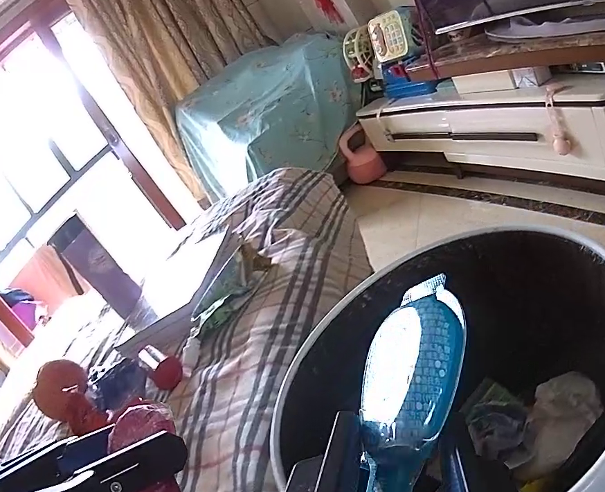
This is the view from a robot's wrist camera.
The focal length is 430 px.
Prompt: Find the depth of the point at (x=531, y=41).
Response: 87.5 cm

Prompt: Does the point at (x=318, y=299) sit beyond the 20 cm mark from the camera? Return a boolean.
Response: true

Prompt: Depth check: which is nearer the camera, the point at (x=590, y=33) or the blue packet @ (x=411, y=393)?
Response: the blue packet @ (x=411, y=393)

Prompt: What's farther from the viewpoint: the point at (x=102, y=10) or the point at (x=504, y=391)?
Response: the point at (x=102, y=10)

